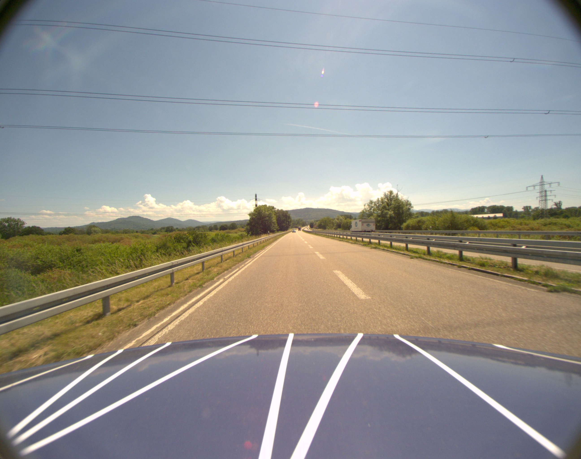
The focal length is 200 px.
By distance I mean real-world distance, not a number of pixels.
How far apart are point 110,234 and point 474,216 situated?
91.8m

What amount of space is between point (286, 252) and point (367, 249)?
578 centimetres

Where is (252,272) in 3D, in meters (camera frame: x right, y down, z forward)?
(-1.55, 1.60, 7.97)

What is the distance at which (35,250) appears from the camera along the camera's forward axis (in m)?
15.8

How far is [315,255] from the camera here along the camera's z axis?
12539mm

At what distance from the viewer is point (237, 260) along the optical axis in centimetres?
1082

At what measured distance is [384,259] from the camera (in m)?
10.2

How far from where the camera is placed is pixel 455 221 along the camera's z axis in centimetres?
4026

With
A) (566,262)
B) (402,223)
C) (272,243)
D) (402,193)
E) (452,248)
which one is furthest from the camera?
(402,193)

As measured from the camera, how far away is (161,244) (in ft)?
72.4

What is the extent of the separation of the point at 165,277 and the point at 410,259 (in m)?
10.3

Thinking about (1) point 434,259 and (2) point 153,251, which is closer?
(1) point 434,259

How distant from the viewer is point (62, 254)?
14.3 metres

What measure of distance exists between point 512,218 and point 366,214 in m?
37.8

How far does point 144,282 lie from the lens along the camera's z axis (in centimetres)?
459

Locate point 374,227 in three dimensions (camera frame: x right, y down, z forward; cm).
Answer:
(1472, -75, 3617)

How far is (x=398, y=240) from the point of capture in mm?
12705

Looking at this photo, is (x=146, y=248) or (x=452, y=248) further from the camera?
(x=146, y=248)

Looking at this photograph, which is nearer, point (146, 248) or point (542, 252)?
point (542, 252)

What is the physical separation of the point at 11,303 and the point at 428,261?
45.9ft

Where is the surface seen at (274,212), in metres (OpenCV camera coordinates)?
(-4.96, -5.50, 58.20)

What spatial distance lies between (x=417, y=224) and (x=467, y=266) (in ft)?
155

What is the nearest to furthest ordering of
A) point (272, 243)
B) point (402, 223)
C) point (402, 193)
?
point (272, 243) < point (402, 223) < point (402, 193)
